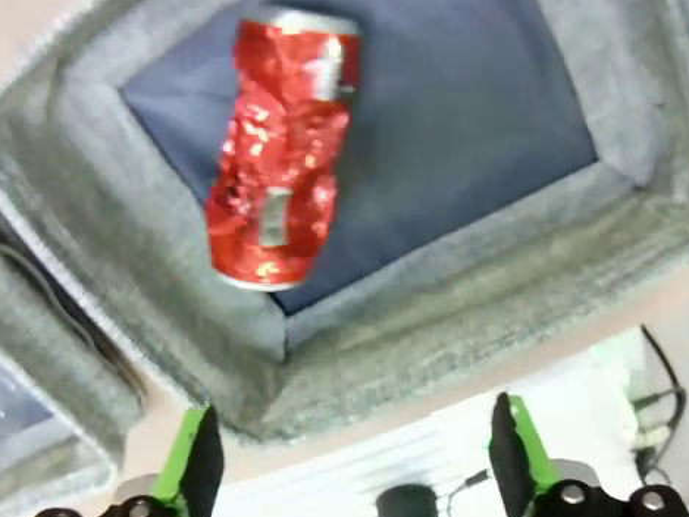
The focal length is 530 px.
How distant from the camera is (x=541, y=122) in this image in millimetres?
264

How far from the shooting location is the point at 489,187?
28.2 cm

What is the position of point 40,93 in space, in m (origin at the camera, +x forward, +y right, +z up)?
(0.220, -0.143, 0.080)

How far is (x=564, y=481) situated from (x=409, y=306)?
20.7 cm

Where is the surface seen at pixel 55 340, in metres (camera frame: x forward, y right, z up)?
(0.282, -0.169, -0.047)

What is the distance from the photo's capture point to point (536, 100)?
25.9 centimetres

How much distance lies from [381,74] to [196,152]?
100 millimetres

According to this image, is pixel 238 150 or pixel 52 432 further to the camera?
pixel 52 432

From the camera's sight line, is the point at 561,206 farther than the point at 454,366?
Yes

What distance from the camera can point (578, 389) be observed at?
0.478 m

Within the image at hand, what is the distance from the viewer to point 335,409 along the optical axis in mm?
267

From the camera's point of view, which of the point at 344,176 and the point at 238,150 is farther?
the point at 344,176

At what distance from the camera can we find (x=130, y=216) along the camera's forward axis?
26.7 centimetres

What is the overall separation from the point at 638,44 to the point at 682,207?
8.5 centimetres

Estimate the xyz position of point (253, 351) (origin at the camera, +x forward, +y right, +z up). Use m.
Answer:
(0.311, -0.053, -0.055)

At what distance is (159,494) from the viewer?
10.0 centimetres

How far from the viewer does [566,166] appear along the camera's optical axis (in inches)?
10.85

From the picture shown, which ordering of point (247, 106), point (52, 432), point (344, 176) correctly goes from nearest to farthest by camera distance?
point (247, 106) → point (344, 176) → point (52, 432)

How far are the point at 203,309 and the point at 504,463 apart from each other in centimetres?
21.1

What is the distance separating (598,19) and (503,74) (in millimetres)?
59

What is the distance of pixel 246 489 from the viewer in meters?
0.626

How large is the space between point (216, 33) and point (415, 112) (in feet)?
0.342

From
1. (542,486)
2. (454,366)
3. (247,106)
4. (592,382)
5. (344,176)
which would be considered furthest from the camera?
(592,382)
